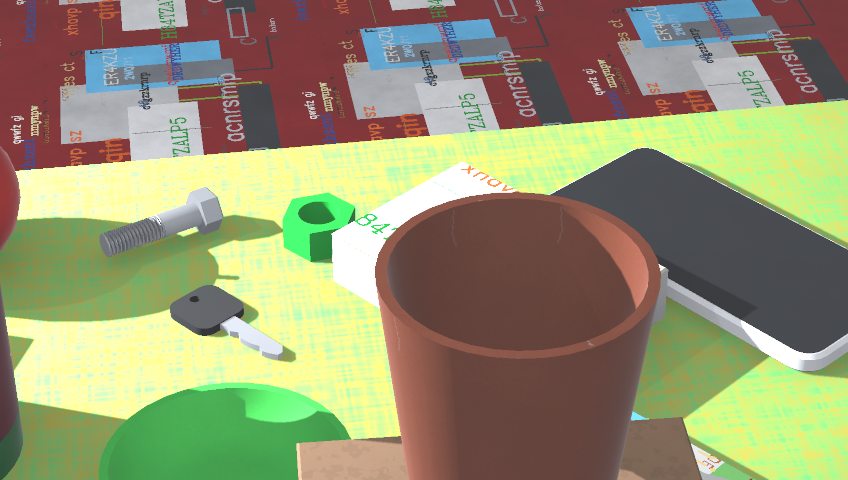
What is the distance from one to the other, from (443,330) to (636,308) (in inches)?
2.19

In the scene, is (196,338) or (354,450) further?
(196,338)

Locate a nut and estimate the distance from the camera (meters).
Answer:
(315, 224), 0.784 meters

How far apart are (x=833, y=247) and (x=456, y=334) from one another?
28.6 cm

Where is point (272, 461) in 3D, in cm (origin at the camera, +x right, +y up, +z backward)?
(-5.1, -7.5, -68.3)

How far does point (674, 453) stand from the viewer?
57.8 centimetres

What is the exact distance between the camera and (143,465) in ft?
2.215

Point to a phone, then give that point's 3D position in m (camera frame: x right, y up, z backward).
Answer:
(730, 256), at (0.118, -0.006, -0.774)

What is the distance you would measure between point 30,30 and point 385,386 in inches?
86.52

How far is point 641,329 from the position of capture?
0.482 meters

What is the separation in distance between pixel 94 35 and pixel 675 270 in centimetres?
214.1

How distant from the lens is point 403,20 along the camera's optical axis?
284.5cm

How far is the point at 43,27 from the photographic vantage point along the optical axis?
2833 millimetres

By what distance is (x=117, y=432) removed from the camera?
0.674 metres

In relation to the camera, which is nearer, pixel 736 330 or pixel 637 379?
pixel 637 379

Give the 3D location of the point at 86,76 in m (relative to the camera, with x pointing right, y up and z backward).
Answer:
(-0.455, 0.220, -2.720)

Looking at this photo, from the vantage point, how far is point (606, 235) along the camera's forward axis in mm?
515

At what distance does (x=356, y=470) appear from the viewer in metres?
0.572

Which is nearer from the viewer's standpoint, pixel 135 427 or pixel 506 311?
pixel 506 311
